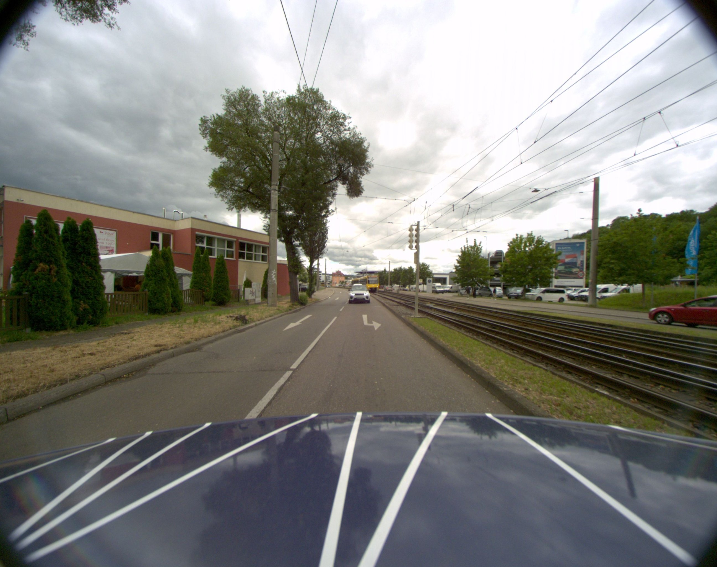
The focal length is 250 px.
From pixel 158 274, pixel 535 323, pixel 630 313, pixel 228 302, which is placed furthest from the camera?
pixel 630 313

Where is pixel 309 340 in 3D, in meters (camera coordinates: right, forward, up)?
(-1.61, 8.01, -1.73)

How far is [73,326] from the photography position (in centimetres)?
776

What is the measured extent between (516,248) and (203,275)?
32.5 m

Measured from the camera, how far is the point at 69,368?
14.9ft

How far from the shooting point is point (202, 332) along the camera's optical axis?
802 cm

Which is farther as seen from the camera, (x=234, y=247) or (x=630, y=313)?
(x=234, y=247)

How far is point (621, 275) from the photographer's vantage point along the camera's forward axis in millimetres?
20024

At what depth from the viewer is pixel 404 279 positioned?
78.9 m

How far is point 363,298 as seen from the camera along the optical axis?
22624mm

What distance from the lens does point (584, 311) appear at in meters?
19.2

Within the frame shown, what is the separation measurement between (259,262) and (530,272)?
103ft

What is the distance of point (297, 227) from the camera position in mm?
18015

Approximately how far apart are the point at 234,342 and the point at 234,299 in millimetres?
11612

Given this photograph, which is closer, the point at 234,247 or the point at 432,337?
the point at 432,337

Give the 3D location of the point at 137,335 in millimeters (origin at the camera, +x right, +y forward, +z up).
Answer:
(-6561, 7440, -1464)

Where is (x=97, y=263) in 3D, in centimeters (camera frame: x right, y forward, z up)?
(-892, 857, 76)

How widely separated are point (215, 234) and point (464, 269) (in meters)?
35.7

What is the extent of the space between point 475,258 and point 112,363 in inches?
1725

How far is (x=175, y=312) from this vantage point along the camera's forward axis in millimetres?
12027

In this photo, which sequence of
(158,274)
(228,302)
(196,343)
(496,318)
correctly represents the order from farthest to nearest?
1. (228,302)
2. (496,318)
3. (158,274)
4. (196,343)

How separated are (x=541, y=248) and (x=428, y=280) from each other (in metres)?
32.3

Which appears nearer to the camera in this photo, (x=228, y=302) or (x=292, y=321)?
(x=292, y=321)
